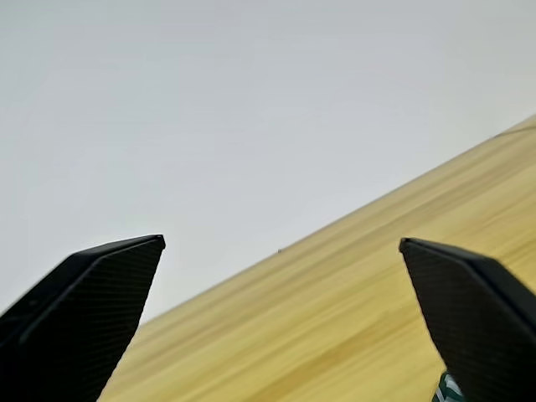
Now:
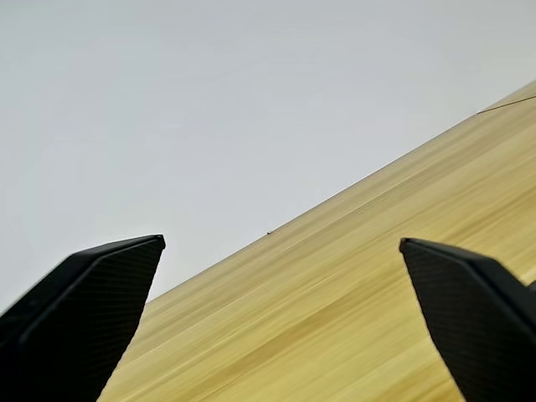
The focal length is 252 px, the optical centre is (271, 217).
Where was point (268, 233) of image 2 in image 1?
[279, 250]
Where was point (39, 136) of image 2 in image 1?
[60, 149]
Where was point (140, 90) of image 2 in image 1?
[161, 107]
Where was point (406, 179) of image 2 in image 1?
[423, 203]
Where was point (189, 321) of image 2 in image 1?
[200, 341]
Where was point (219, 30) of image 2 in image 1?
[239, 52]
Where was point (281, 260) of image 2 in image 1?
[295, 281]
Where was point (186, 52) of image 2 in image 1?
[207, 72]
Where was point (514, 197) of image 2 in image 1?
out of view
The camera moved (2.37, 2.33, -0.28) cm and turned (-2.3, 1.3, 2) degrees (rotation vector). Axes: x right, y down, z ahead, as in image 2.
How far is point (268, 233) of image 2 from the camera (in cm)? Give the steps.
In image 1: (279, 250)
Lens distortion: small
Without the rotation = (279, 250) rotated by (2.3, -1.3, -2) degrees = (274, 240)
Disparity in y = 240 - 233 = 7 px, too small to triangulate
Depth by eye ≈ 88.9 cm
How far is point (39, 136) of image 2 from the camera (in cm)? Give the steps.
In image 1: (60, 149)
Lens distortion: small
Without the rotation = (60, 149) rotated by (2.3, -1.3, -2) degrees = (45, 144)
Disparity in y = 144 - 136 = 8 px, too small to triangulate
Depth by eye ≈ 70.4 cm
